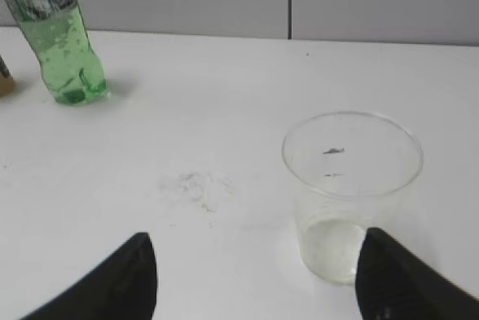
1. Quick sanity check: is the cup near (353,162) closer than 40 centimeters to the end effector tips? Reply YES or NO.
YES.
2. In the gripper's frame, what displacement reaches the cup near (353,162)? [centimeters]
6.7 centimeters to the right, 2.7 centimeters down, 15.0 centimeters forward.
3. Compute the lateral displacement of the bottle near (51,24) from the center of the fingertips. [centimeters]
18.6 centimeters to the left.
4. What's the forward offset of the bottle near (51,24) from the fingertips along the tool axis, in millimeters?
306 millimeters.
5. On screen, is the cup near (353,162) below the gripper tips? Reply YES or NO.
NO.
